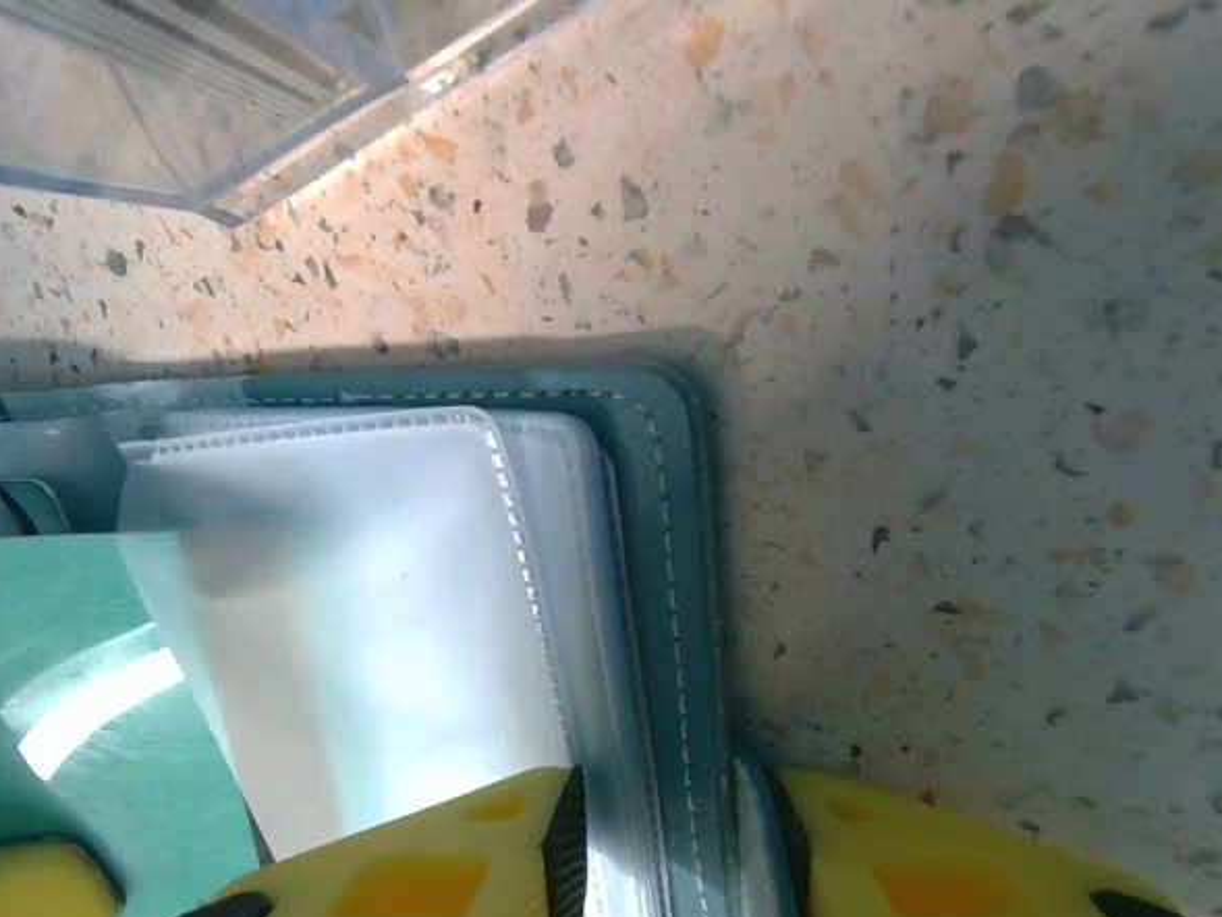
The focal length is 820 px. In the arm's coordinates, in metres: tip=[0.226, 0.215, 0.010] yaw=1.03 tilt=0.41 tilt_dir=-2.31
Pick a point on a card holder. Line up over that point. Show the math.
Card holder: at (669, 538)
Spot straight below the gripper: (672, 808)
Error right in the image ≈ 0.000 m
Error up in the image ≈ 0.035 m
Image right, in the arm's axes = (cos(yaw), sin(yaw)) = (cos(1.03), sin(1.03)) = (0.515, 0.857)
Image up, in the arm's axes = (-sin(yaw), cos(yaw)) = (-0.857, 0.515)
Move = error right × image right + error up × image up = 0.000 × (0.515, 0.857) + 0.035 × (-0.857, 0.515) = (-0.030, 0.018) m
New position = tip + move = (0.226, 0.215) + (-0.030, 0.018) = (0.196, 0.233) m
Distance to move = √((-0.030)² + 0.018²) = 0.035 m
Lined up already (within 0.02 m)? 0.035 ≥ 0.02, so no
